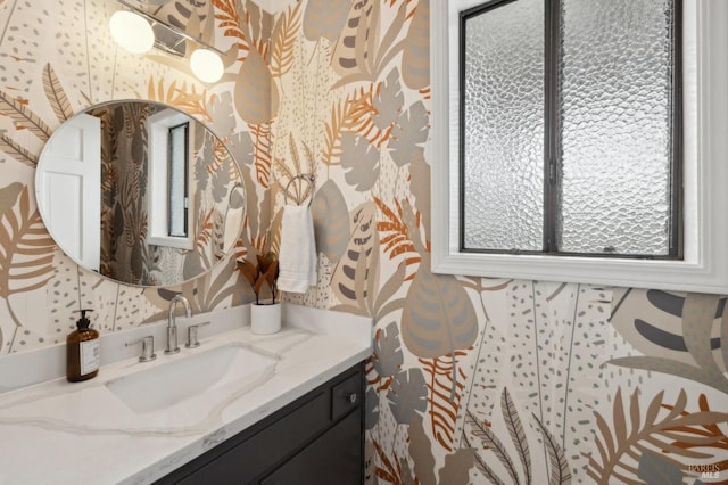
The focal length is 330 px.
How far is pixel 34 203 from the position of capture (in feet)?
3.08

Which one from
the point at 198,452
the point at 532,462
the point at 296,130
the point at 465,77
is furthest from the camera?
the point at 296,130

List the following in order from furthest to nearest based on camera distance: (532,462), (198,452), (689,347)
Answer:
(532,462) > (689,347) > (198,452)

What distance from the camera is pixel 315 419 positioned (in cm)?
105

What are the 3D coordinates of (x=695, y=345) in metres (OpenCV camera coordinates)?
(0.87, 0.27, 0.86)

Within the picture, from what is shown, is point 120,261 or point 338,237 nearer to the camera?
point 120,261

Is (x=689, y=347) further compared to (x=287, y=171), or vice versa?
(x=287, y=171)

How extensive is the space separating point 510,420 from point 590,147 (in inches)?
36.5

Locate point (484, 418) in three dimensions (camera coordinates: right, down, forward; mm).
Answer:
(415, 608, 1126)

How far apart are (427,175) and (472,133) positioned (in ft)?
0.79

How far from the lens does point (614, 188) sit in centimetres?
100

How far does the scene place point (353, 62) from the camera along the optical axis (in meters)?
1.38

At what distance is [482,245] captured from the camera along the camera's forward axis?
1.22 meters

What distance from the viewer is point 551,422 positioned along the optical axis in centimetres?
102

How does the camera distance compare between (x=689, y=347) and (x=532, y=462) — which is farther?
(x=532, y=462)

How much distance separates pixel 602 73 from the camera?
102 cm

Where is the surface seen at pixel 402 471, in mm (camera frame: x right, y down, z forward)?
(149, 897, 1273)

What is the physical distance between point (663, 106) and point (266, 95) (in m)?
1.55

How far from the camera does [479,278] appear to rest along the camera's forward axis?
44.6 inches

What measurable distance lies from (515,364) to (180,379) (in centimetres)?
114

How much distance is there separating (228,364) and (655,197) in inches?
60.7

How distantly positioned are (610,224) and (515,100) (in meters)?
0.53

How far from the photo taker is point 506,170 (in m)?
1.17
